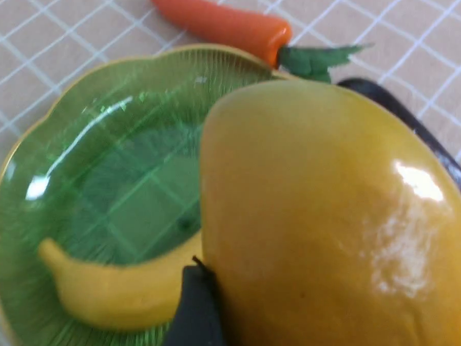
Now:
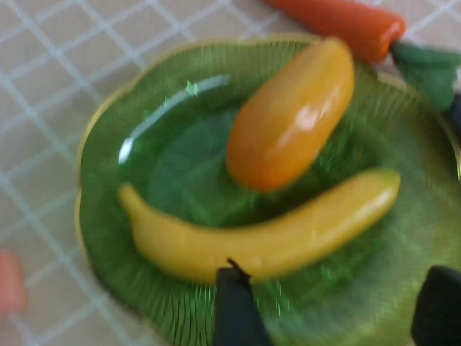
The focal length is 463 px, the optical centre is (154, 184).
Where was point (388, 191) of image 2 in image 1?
moved
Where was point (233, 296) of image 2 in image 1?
on the gripper
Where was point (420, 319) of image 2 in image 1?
on the gripper
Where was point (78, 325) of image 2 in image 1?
out of view
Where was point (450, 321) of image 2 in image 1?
on the gripper
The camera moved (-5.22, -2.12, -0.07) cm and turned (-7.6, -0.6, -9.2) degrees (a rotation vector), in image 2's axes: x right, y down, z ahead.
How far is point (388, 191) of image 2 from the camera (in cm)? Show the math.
Match in image 1: it moved, so can't triangulate
Depth ≈ 26.2 cm
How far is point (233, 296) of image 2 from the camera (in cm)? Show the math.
Match in image 1: it moves with the camera, so can't triangulate
Depth ≈ 9.8 cm
